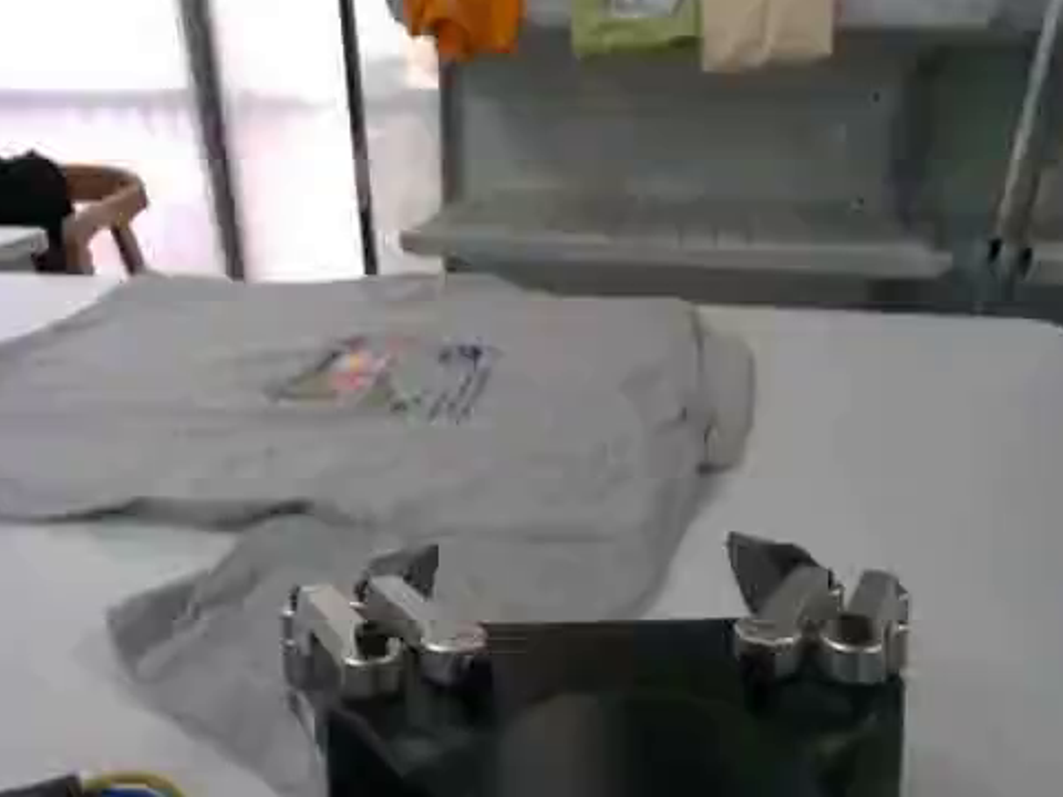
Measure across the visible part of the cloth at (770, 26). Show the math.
True span ≈ 18.6 cm
Edges: (703, 26), (833, 26)
Apparent span = 833 - 703 = 130 px
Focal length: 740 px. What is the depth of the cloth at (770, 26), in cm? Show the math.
Distance from the camera = focal length * true span / apparent span = 740 * 18.6 / 130 = 105.9 cm
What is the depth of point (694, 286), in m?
1.554
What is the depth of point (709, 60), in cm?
106.6
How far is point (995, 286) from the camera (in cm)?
105.4
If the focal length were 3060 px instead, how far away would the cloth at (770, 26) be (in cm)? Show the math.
Distance from the camera = focal length * true span / apparent span = 3060 * 18.6 / 130 = 437.8 cm
